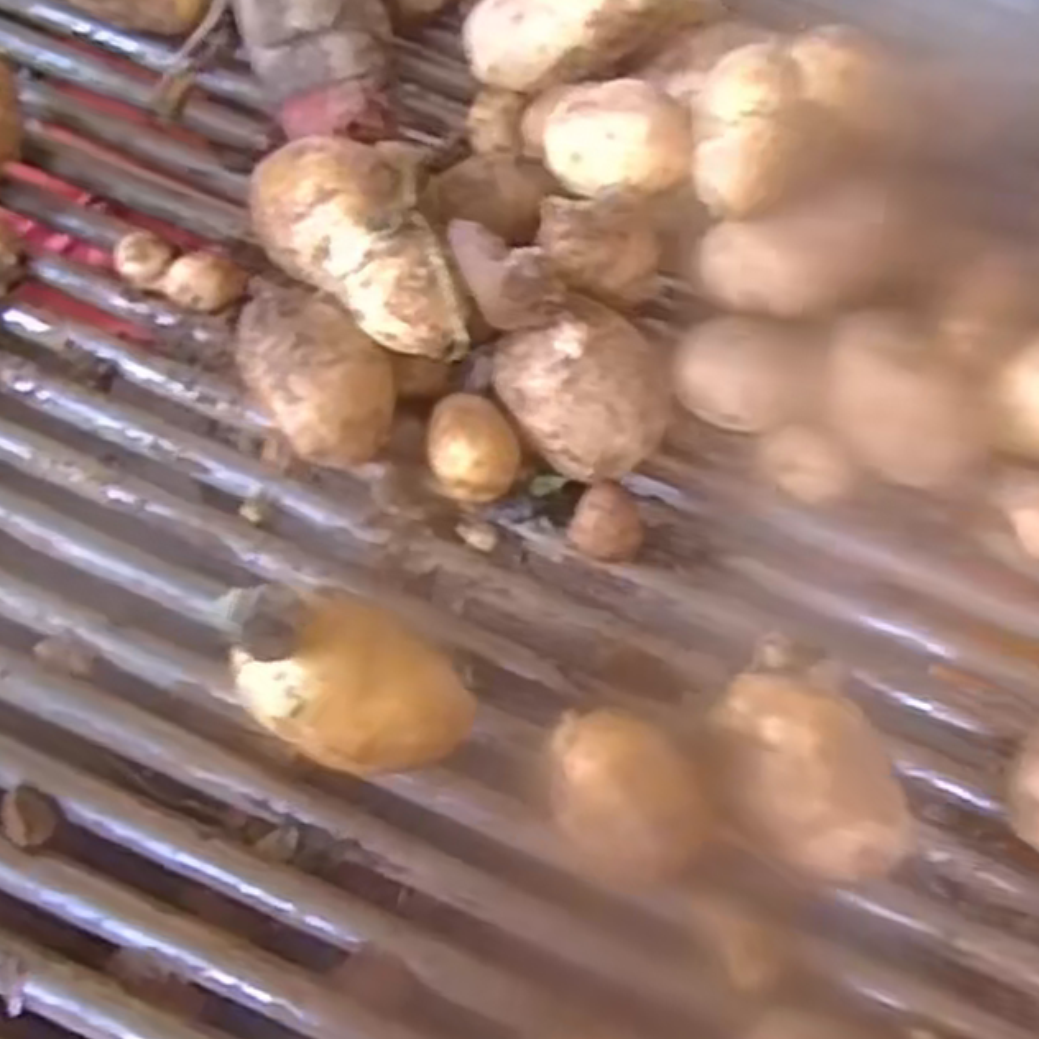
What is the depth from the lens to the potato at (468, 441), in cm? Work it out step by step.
Opposite edges: (472, 392), (473, 503)
True span across the line of sight ≈ 4.9 cm
Span in the image = √((473 - 472)² + (503 - 392)²) = 111 px
Focal length ≈ 1220 px
Depth = focal length · true span / span in the image = 1220 · 4.9 / 111 = 53.9 cm
